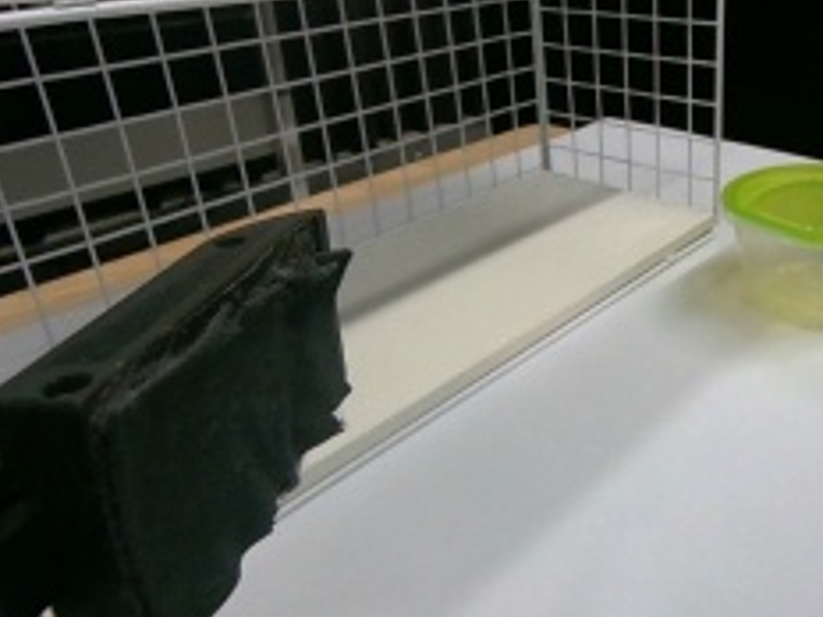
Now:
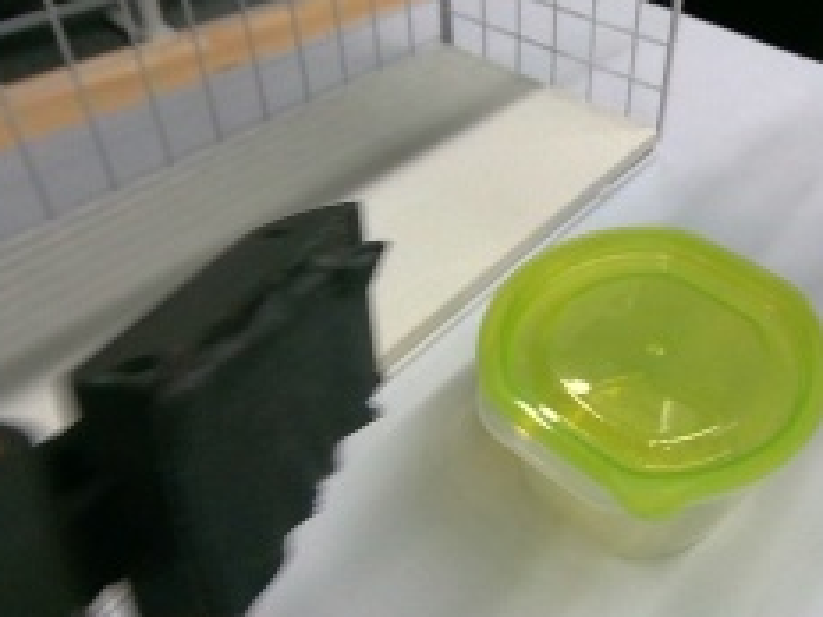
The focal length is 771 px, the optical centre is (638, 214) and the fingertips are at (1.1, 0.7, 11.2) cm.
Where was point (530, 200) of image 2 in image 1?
[609, 259]
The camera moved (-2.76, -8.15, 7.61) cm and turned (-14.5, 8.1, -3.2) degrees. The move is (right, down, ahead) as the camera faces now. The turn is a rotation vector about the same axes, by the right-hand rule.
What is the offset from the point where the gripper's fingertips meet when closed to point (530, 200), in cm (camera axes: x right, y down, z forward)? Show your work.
In image 1: (609, 259)
Lens distortion: small
Without the rotation = (609, 259) rotated by (14.5, -8.1, 3.2) degrees = (499, 56)
Parallax in y = 56 - 200 = -144 px
Pixels from centre = 56 - 214 = -158 px
Depth = (focal length * move down - pixels from centre * move ahead) / parallax = (771 * (-8.15) - (-158) * 7.61) / (-144) = (-6283.65 - (-1202.38)) / (-144) = -5081.27 / (-144) = 35.3 cm
Right of the camera = (x - centre x) * depth / focal length = (530 - 638) * 35.3 / 771 = -4.9 cm
Down from the camera = (y - centre y) * depth / focal length = (200 - 214) * 35.3 / 771 = -0.6 cm
Offset = (right, down, depth) - fingertips = (-4.9, -0.6, 35.3) - (1.1, 0.7, 11.2) = (-6.0, -1.3, 24.1) cm
Would the fingertips close on that exact spot? no
